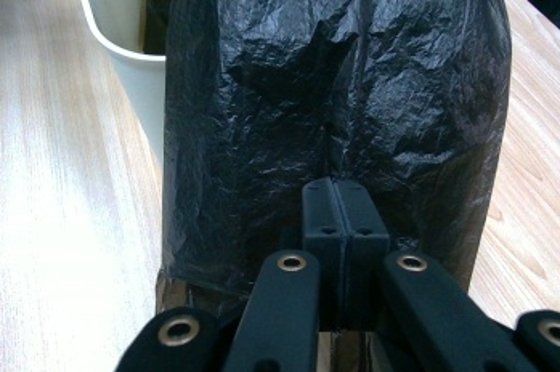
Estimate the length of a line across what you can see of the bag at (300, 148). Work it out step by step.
Real size ≈ 11.6 cm
Edges: (166, 148), (499, 148)
Size in the image = 499 - 166 = 333 px
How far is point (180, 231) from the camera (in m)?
0.119
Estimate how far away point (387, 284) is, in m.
0.069
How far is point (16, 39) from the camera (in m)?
0.307
